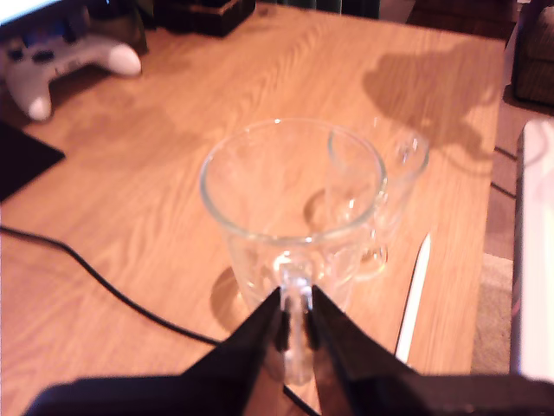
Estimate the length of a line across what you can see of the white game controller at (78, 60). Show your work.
Actual size ≈ 14.2 cm
Opposite edges: (11, 93), (118, 41)
Size in the image = √((118 - 11)² + (93 - 41)²) = 119 px
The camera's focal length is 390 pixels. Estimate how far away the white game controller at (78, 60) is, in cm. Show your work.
Distance = focal length · actual size / size in the image = 390 · 14.2 / 119 = 46.5 cm
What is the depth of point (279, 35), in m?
0.594
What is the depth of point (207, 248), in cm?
33.4
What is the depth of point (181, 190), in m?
0.381
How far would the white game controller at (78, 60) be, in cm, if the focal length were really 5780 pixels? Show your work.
Distance = focal length · actual size / size in the image = 5780 · 14.2 / 119 = 689.7 cm
